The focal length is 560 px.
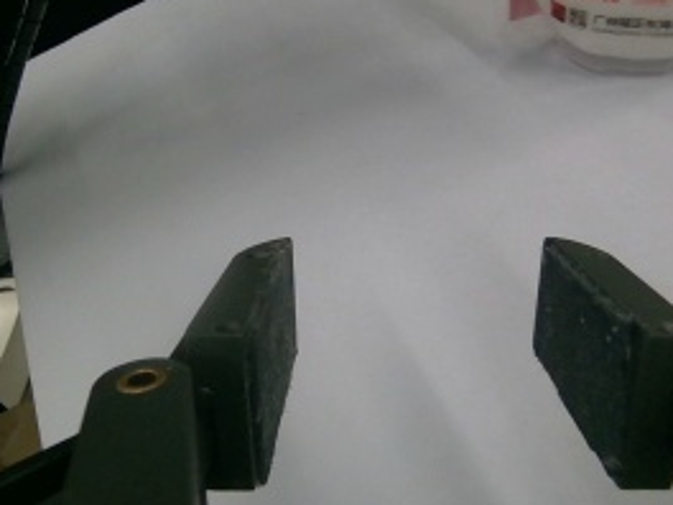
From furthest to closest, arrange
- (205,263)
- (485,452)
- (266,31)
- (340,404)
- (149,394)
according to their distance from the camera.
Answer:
(266,31) → (205,263) → (340,404) → (485,452) → (149,394)

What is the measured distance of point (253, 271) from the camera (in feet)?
0.298

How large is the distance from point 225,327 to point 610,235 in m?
0.172

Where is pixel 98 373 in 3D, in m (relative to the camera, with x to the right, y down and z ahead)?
(-0.096, 0.049, 0.230)

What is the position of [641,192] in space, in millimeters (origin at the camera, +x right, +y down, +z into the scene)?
(117, -23, 205)

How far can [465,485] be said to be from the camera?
16.7 centimetres

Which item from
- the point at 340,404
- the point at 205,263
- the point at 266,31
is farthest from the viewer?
the point at 266,31

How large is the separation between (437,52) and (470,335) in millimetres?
159

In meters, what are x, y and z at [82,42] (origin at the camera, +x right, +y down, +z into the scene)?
(-0.169, -0.141, 0.383)

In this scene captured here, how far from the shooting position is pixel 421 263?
21.6cm

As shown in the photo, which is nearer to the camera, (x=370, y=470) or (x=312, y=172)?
(x=370, y=470)

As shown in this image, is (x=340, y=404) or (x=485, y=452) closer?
(x=485, y=452)

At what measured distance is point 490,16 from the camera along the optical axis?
0.286 metres

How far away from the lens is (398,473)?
0.575 ft

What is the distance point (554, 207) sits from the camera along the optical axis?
21.2 centimetres

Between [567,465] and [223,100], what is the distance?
0.244m

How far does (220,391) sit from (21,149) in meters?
0.320

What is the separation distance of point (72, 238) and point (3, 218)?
0.053 m

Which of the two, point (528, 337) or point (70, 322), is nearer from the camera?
point (528, 337)

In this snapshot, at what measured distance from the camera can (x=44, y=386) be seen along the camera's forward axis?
9.23 inches

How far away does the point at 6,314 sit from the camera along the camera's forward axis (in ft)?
3.604

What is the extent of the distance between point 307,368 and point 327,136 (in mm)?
117

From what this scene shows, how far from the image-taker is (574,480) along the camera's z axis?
159 millimetres
